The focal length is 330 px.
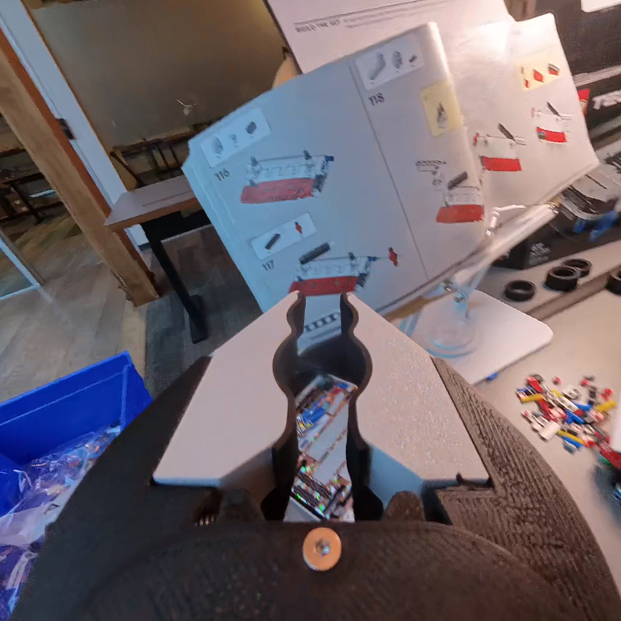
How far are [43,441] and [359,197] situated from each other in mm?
519

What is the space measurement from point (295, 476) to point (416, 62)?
15.68 inches

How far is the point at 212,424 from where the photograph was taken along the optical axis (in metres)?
0.075

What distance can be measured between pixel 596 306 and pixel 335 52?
469 mm

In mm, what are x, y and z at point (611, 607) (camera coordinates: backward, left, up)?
(-43, -44, -44)

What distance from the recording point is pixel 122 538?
5.4 centimetres

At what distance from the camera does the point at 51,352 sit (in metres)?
2.164

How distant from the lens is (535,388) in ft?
1.187

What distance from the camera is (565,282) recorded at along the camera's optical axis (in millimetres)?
480

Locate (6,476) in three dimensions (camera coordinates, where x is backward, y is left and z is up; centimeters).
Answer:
(-41.8, 38.3, -21.2)

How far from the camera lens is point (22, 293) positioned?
3.258m

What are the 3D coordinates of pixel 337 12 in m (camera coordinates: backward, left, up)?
(-0.279, -0.023, 0.242)

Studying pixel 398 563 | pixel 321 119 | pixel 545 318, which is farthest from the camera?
pixel 545 318

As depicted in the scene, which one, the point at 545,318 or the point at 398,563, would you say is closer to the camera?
the point at 398,563

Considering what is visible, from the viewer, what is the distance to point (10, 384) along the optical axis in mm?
1966

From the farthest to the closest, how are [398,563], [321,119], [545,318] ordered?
[545,318]
[321,119]
[398,563]

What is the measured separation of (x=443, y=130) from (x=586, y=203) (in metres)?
0.395

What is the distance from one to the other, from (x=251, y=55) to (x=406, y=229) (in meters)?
3.836

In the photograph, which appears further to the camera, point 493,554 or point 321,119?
point 321,119

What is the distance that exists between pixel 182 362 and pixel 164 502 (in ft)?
5.892

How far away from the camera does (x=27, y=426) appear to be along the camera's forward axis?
1.440 ft

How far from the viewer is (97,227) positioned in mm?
2116
